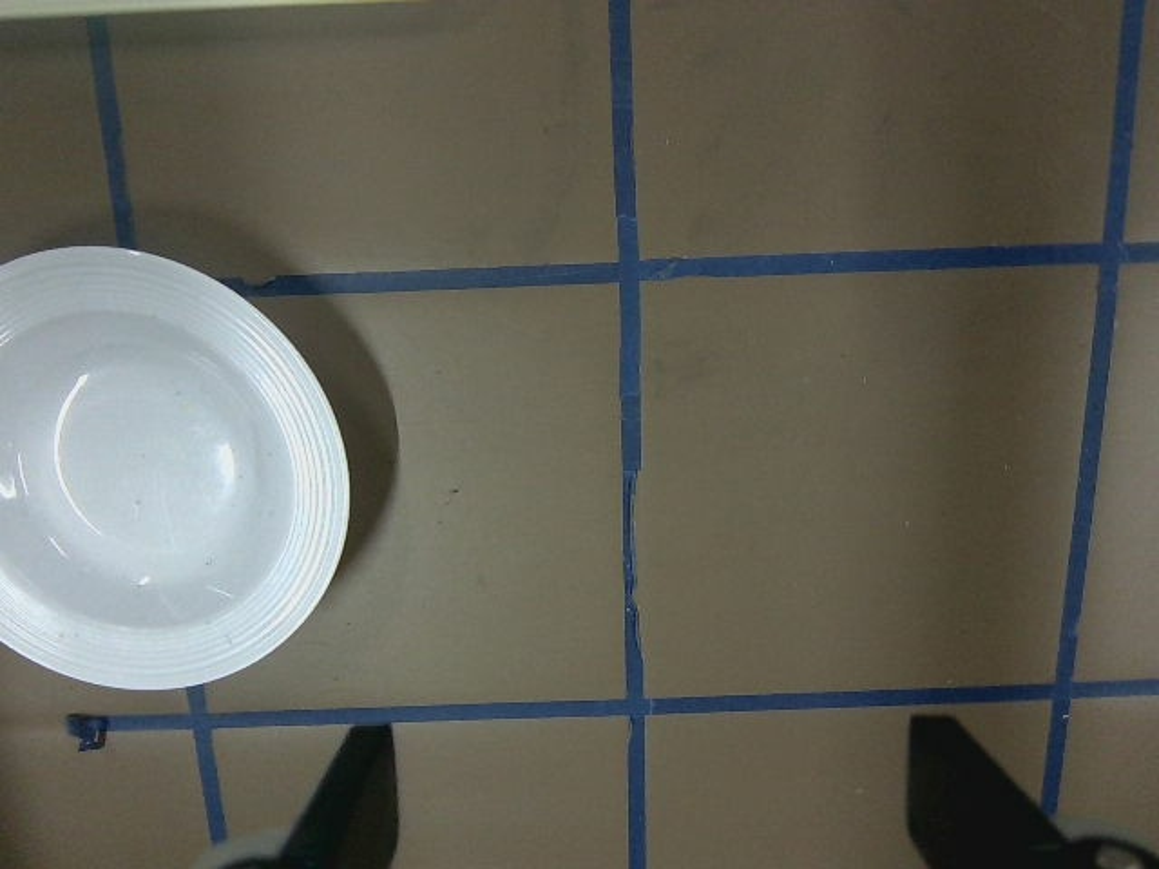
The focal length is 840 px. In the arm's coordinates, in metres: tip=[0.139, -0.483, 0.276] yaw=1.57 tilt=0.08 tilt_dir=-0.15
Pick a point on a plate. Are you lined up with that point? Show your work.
Plate: at (154, 462)
Going straight down, the gripper lands at: (614, 455)
Error right in the image ≈ -0.236 m
Error up in the image ≈ 0.001 m
Image right, in the arm's axes = (cos(yaw), sin(yaw)) = (cos(1.57), sin(1.57)) = (0.001, 1.000)
Image up, in the arm's axes = (-sin(yaw), cos(yaw)) = (-1.000, 0.001)
Move = error right × image right + error up × image up = -0.236 × (0.001, 1.000) + 0.001 × (-1.000, 0.001) = (-0.001, -0.236) m
Target = tip + move = (0.139, -0.483) + (-0.001, -0.236) = (0.138, -0.719) m
Distance to move = √((-0.001)² + (-0.236)²) = 0.236 m
Lined up (within 0.02 m)? 0.236 ≥ 0.02, so no
